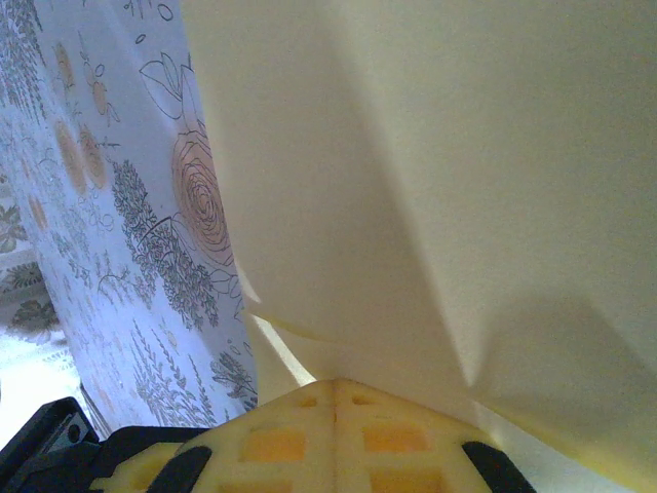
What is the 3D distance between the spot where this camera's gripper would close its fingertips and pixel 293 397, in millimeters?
17

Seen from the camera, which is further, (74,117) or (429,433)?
(74,117)

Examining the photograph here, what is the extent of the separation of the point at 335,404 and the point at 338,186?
4.1cm

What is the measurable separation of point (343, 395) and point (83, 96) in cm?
16.3

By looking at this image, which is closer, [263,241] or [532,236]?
[532,236]

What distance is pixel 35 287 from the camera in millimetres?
543

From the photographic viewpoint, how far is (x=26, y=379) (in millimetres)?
555

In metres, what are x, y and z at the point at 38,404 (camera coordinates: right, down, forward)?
(-0.422, 0.227, 0.570)

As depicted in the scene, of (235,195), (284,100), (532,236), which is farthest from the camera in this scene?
(235,195)

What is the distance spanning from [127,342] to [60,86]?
0.493ft

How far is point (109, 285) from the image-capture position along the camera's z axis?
0.784 feet

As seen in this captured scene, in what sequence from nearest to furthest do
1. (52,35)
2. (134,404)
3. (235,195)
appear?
(235,195) → (52,35) → (134,404)

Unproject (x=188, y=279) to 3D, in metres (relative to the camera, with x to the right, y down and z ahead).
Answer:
(-0.051, 0.012, 0.142)

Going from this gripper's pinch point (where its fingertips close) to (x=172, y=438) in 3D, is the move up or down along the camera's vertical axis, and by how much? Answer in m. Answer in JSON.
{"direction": "down", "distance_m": 0.020}

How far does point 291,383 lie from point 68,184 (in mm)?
208

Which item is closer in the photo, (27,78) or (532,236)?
(532,236)

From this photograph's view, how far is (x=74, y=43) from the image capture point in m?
0.153

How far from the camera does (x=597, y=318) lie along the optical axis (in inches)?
1.90

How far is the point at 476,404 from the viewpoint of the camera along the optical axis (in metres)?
0.065

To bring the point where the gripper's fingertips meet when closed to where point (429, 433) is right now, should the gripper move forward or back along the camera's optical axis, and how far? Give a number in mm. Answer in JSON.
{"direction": "back", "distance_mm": 27}

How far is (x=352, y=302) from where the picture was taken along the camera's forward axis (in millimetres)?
80

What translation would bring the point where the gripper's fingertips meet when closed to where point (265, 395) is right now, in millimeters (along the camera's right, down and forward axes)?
(-21, 10, 27)

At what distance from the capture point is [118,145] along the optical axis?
0.499 ft

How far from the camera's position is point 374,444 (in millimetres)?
72

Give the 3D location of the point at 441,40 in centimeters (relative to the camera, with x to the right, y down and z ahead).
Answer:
(1.4, -2.7, 5.2)

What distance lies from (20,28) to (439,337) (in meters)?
0.259

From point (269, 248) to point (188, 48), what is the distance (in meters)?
0.052
